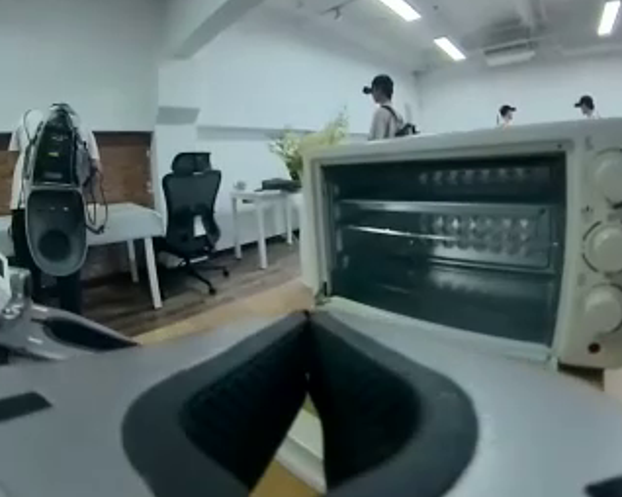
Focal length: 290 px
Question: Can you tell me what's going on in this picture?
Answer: A gripper is in front of a toaster oven in a bright room with white desks, an office chair, a plant and several people in the background.

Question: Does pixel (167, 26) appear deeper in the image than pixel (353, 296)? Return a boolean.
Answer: True

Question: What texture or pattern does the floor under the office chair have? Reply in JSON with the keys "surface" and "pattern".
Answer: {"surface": "floor", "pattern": "wood grain"}

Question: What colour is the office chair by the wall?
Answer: The office chair is black.

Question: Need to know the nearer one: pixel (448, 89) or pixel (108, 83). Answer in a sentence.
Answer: Between pixel (108, 83) and pixel (448, 89), the nearer to the camera turns out to be pixel (108, 83).

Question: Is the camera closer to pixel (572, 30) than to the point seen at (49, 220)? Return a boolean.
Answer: False

